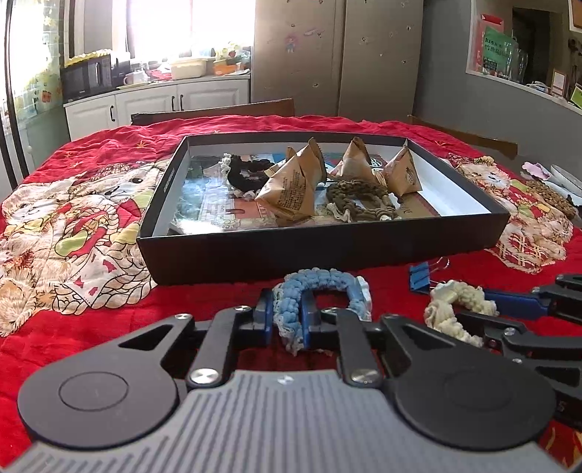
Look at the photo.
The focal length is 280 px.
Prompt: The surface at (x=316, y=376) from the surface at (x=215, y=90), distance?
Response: 175.2 cm

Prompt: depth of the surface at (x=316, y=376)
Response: 6.1 cm

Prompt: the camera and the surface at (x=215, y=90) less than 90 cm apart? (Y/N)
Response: N

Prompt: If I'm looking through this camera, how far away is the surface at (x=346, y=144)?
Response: 36.0 cm

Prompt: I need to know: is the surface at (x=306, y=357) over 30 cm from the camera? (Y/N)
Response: N

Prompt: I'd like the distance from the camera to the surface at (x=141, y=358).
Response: 6.2 cm

